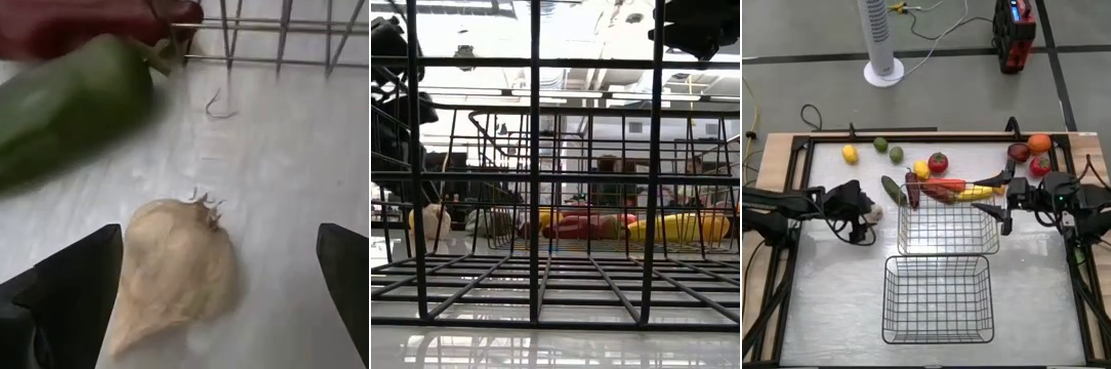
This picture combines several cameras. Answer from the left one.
Q1. If the gripper were to line up with the garlic bulb at pixel <176, 273>, would it shift left or right?
A1. Left.

Q2. sideways move needed to align with the green cucumber at pixel <42, 121>? Report lengths in cm. Round it. Spell it out.
A2. Left by seven centimetres.

Q3. Q: lateral offset of the dark red pepper at pixel <63, 18> from the end effector's fingertips. Report lengths in cm. Round it. Spell it out.
A3. Left by seven centimetres.

Q4. Tell me whether the green cucumber at pixel <42, 121> is above or below the gripper axis in the wrist view, and how far. Report lengths in cm. Round it. Spell it out.
A4. Up by three centimetres.

